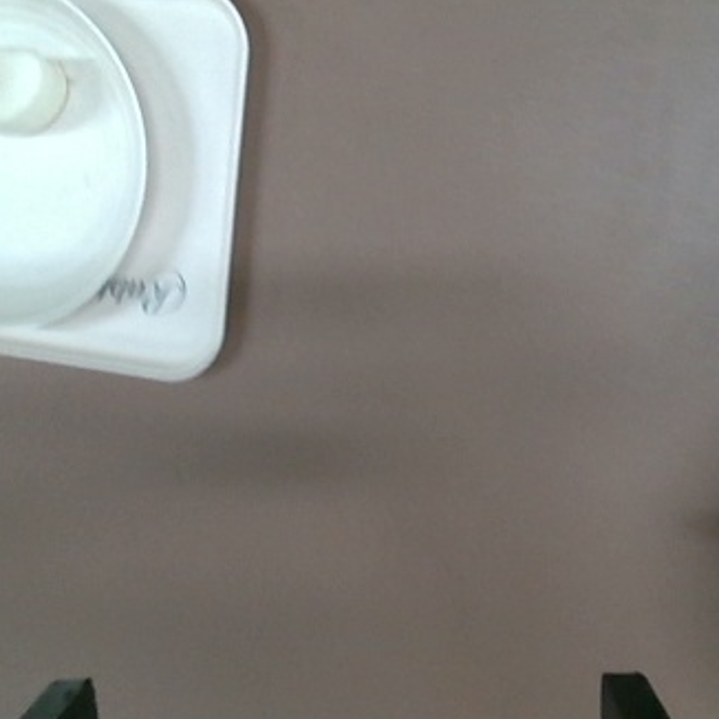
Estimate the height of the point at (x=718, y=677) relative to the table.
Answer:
~0.0 cm.
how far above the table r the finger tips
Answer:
~32.7 cm.
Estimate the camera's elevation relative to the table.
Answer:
~47.3 cm.
